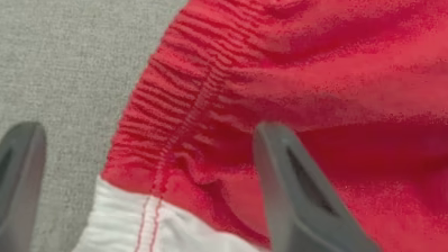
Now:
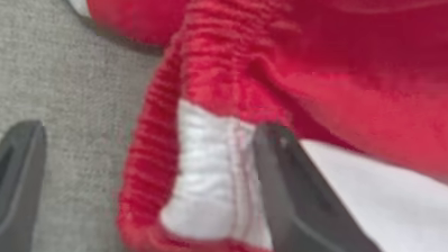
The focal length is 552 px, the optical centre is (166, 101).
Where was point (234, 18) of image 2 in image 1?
moved
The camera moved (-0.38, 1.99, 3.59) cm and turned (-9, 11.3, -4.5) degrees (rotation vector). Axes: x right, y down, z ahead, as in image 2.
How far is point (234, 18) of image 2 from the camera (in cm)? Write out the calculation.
In image 1: it moved, so can't triangulate
Depth by eye ≈ 10.5 cm
